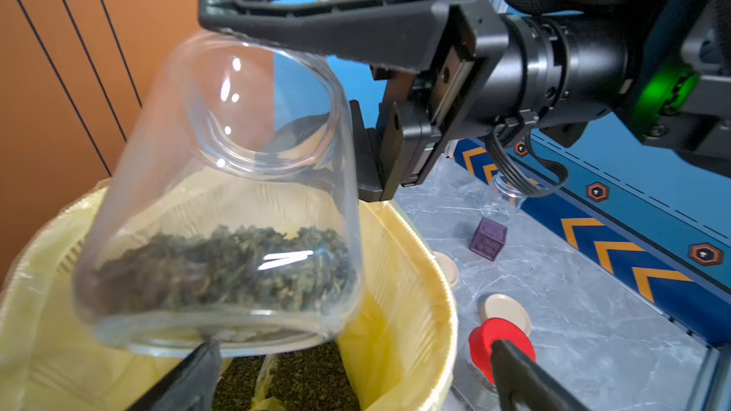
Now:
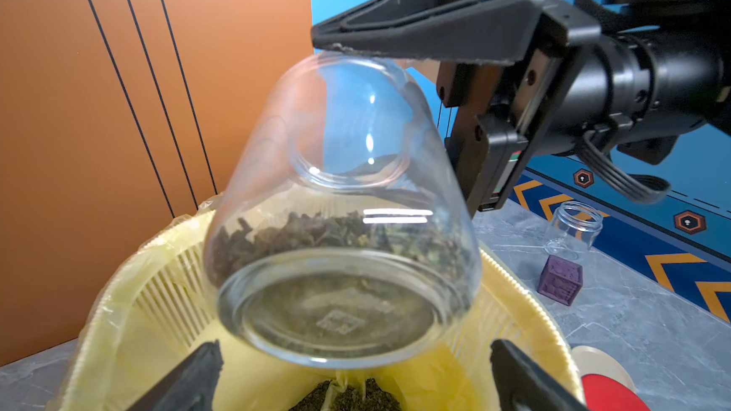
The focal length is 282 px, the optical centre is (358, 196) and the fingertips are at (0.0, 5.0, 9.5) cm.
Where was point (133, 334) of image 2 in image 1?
[59, 296]
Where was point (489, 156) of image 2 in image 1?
[404, 147]
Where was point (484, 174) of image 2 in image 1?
[401, 161]
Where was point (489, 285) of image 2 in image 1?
[407, 250]
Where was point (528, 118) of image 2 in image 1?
[443, 111]
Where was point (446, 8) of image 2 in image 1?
[350, 2]
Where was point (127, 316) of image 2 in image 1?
[51, 281]
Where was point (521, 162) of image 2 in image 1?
[437, 150]
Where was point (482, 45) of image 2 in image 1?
[387, 51]
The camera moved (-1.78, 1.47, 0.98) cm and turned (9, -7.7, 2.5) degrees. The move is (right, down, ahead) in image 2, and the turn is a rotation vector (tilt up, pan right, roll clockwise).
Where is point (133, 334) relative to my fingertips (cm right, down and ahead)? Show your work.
In image 1: (59, 296)
Lens distortion: small
Without the rotation = (59, 296) rotated by (-9, 7.7, -2.5) degrees = (118, 345)
Shift in x = 118 - 133 = -15 px
Pixels from centre = 118 - 358 = -240 px
Depth = (focal length * move right - pixels from centre * move ahead) / shift = (282 * (-1.78) - (-240) * 0.98) / (-15) = (-501.96 - (-235.2)) / (-15) = -266.76 / (-15) = 17.8 cm
Right of the camera ~ -14.2 cm
Down from the camera ~ 8.2 cm
From the fingertips = (right, down, depth) - fingertips = (-14.2, 8.2, 17.8) - (0.0, 5.0, 9.5) = (-14.2, 3.2, 8.3) cm
Would the fingertips close on that exact spot? no
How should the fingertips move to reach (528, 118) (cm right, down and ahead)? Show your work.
In image 1: (443, 111)
Lens distortion: small
Without the rotation = (443, 111) rotated by (-9, 7.7, -2.5) degrees = (479, 150)
Shift in x = 479 - 528 = -49 px
Pixels from centre = 479 - 358 = 121 px
Depth = (focal length * move right - pixels from centre * move ahead) / shift = (282 * (-1.78) - 121 * 0.98) / (-49) = (-501.96 - 118.58) / (-49) = -620.54 / (-49) = 12.7 cm
Right of the camera ~ 7.7 cm
Down from the camera ~ -3.3 cm
From the fingertips = (right, down, depth) - fingertips = (7.7, -3.3, 12.7) - (0.0, 5.0, 9.5) = (7.7, -8.3, 3.2) cm
Would the fingertips close on that exact spot? no
